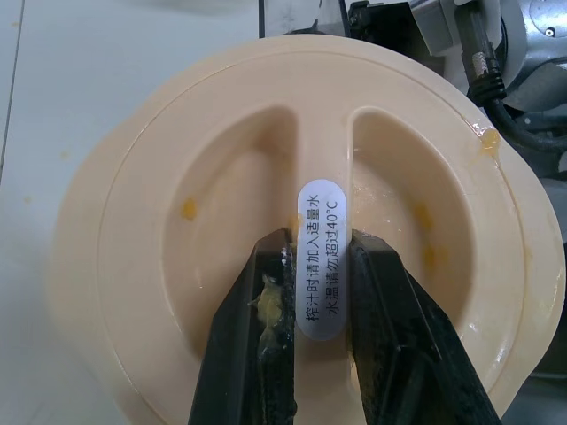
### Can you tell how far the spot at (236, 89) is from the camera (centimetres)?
About 10.6 centimetres.

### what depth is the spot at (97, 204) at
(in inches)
About 3.7 inches.

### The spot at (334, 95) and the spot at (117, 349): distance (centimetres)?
About 9.4 centimetres.

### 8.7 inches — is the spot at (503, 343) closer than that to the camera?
Yes.

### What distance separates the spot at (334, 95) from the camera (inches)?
About 4.3 inches.

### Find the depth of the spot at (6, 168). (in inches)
About 10.4 inches.

